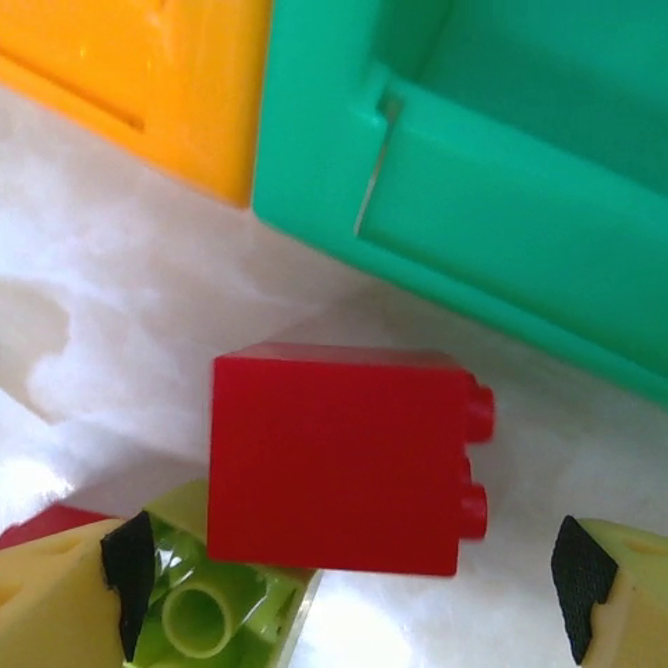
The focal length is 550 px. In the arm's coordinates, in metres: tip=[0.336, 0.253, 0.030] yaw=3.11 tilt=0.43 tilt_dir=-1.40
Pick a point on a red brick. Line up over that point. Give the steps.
Red brick: pixel (336, 461)
Spot straight below the gripper: (351, 546)
Error right in the image ≈ -0.002 m
Error up in the image ≈ 0.017 m
Image right, in the arm's axes = (cos(yaw), sin(yaw)) = (cos(3.11), sin(3.11)) = (-1.000, 0.032)
Image up, in the arm's axes = (-sin(yaw), cos(yaw)) = (-0.032, -1.000)
Move = error right × image right + error up × image up = -0.002 × (-1.000, 0.032) + 0.017 × (-0.032, -1.000) = (0.001, -0.017) m
Goal = tip + move = (0.336, 0.253) + (0.001, -0.017) = (0.337, 0.236) m
Length of the move = √(0.001² + (-0.017)²) = 0.017 m
Lined up already (within 0.02 m)? 0.017 < 0.02, so yes
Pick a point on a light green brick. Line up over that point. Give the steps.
Light green brick: pixel (201, 611)
Spot straight below the gripper: (351, 546)
Error right in the image ≈ -0.028 m
Error up in the image ≈ -0.015 m
Image right, in the arm's axes = (cos(yaw), sin(yaw)) = (cos(3.11), sin(3.11)) = (-1.000, 0.032)
Image up, in the arm's axes = (-sin(yaw), cos(yaw)) = (-0.032, -1.000)
Move = error right × image right + error up × image up = -0.028 × (-1.000, 0.032) + (-0.015) × (-0.032, -1.000) = (0.028, 0.014) m
Goal = tip + move = (0.336, 0.253) + (0.028, 0.014) = (0.364, 0.267) m
Length of the move = √(0.028² + 0.014²) = 0.031 m
Lined up already (within 0.02 m)? 0.031 ≥ 0.02, so no
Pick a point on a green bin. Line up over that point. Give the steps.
Green bin: pixel (529, 183)
Spot straight below the gripper: (351, 546)
Error right in the image ≈ 0.022 m
Error up in the image ≈ 0.054 m
Image right, in the arm's axes = (cos(yaw), sin(yaw)) = (cos(3.11), sin(3.11)) = (-1.000, 0.032)
Image up, in the arm's axes = (-sin(yaw), cos(yaw)) = (-0.032, -1.000)
Move = error right × image right + error up × image up = 0.022 × (-1.000, 0.032) + 0.054 × (-0.032, -1.000) = (-0.024, -0.053) m
Goal = tip + move = (0.336, 0.253) + (-0.024, -0.053) = (0.312, 0.200) m
Length of the move = √((-0.024)² + (-0.053)²) = 0.058 m
Lined up already (within 0.02 m)? 0.058 ≥ 0.02, so no
